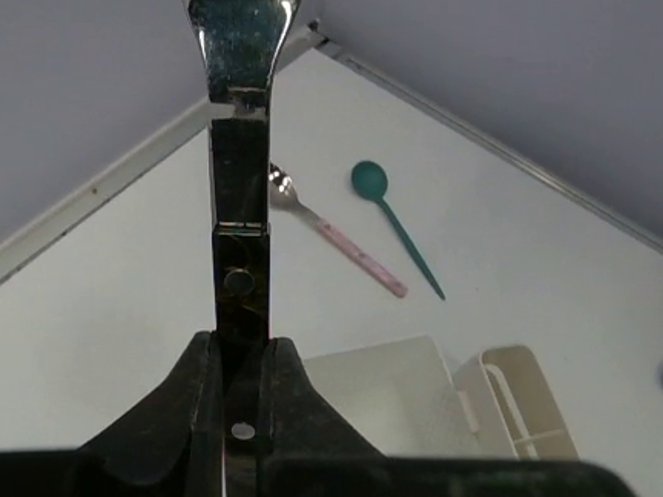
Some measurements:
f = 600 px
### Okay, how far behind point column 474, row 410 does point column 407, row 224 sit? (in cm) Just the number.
24

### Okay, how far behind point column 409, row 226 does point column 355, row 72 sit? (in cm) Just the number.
13

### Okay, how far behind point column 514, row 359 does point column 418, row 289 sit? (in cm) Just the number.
18

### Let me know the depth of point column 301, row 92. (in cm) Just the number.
74

